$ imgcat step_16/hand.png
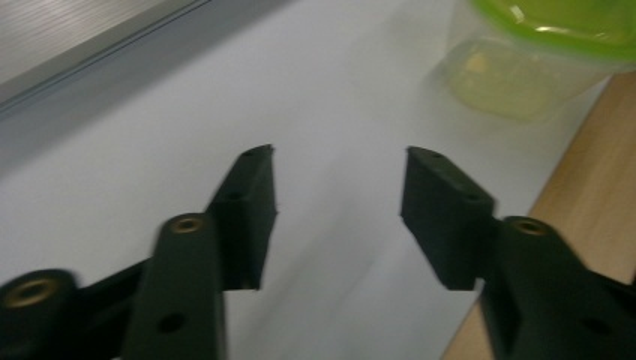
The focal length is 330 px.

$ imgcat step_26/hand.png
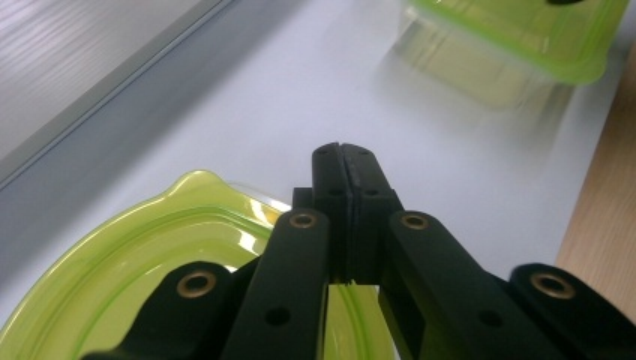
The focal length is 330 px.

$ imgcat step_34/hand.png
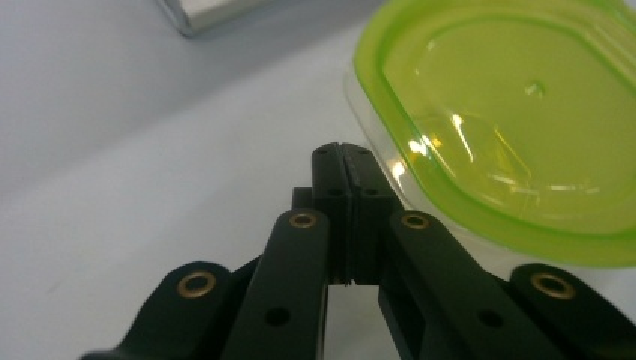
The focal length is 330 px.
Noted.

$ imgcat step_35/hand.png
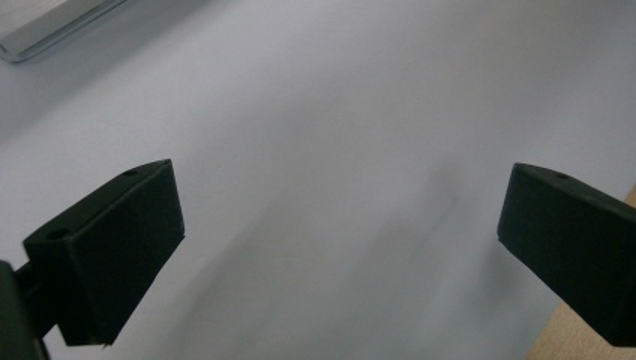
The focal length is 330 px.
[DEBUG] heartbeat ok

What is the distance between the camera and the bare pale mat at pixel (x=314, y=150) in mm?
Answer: I'd estimate 136 mm.
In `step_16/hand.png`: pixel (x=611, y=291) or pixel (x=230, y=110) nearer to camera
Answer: pixel (x=611, y=291)
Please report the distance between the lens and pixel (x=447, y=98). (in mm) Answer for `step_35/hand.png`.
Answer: Approximately 144 mm.
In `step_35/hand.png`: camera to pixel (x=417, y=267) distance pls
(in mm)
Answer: The camera is 113 mm from pixel (x=417, y=267).
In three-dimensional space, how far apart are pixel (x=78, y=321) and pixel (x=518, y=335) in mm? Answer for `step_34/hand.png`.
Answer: Roughly 139 mm in a straight line.
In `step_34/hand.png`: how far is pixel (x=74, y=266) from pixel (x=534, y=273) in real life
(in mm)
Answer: About 152 mm.
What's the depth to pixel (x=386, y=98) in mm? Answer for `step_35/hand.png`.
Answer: It's about 146 mm away.
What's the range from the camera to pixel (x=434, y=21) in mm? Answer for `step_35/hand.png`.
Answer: The depth is 165 mm.
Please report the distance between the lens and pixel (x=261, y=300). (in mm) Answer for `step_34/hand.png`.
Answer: About 55 mm from the camera.
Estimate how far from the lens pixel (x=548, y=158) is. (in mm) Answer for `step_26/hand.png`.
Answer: 195 mm.
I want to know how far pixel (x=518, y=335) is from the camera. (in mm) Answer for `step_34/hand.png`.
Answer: About 48 mm.
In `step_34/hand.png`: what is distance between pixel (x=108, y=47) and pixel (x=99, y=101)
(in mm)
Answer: About 37 mm apart.
